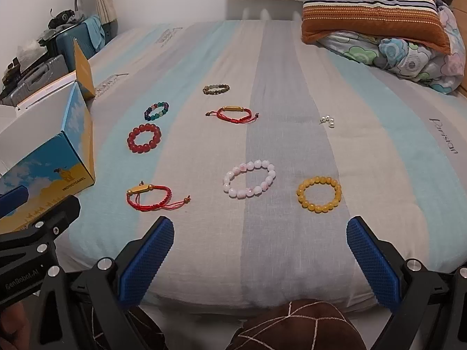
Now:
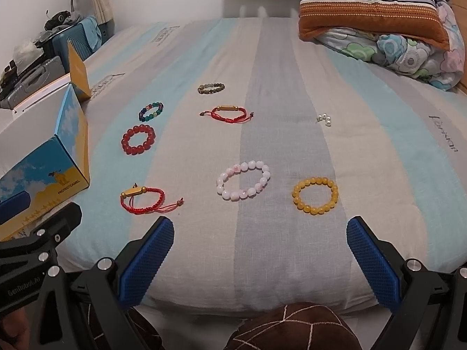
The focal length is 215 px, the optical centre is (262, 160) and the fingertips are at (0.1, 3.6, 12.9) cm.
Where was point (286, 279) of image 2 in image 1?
[291, 275]
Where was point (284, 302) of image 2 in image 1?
[289, 298]
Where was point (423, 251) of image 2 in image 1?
[424, 249]
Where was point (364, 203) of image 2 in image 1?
[366, 202]
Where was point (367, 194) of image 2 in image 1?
[368, 193]
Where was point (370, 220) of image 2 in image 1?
[371, 220]
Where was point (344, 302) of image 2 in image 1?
[347, 299]
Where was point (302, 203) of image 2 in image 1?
[307, 201]
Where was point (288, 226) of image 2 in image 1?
[293, 223]
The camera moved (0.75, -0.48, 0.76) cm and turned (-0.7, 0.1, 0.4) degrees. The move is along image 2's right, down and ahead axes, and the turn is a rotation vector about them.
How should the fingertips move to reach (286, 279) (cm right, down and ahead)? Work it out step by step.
Same point in image 1: (291, 275)
Lens distortion: too large to triangulate
Depth by eye ≈ 22.4 cm
Right of the camera ≈ 2.7 cm
Down from the camera ≈ 13.9 cm
Offset = (right, down, depth) - fingertips = (2.7, 13.9, 22.4) - (0.1, 3.6, 12.9) = (2.6, 10.3, 9.5) cm
If I closed now, would that point be between the fingertips? no
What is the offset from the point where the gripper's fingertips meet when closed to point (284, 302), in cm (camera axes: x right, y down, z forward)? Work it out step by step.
Same point in image 1: (289, 298)
Lens distortion: too large to triangulate
Depth by eye ≈ 22.1 cm
Right of the camera ≈ 2.6 cm
Down from the camera ≈ 17.4 cm
Offset = (right, down, depth) - fingertips = (2.6, 17.4, 22.1) - (0.1, 3.6, 12.9) = (2.5, 13.8, 9.2) cm
If I closed now, would that point be between the fingertips? no
